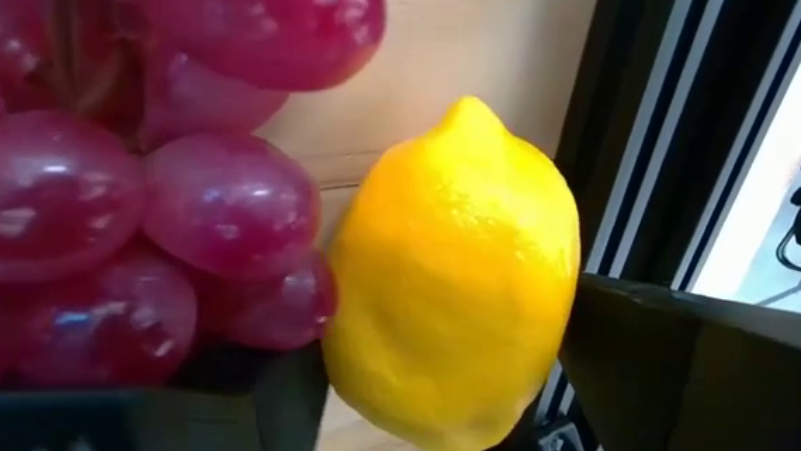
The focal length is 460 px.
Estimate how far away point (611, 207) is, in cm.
12.7
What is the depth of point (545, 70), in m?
0.117
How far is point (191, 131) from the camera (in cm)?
6.3
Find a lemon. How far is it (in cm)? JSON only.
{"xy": [454, 280], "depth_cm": 7.5}
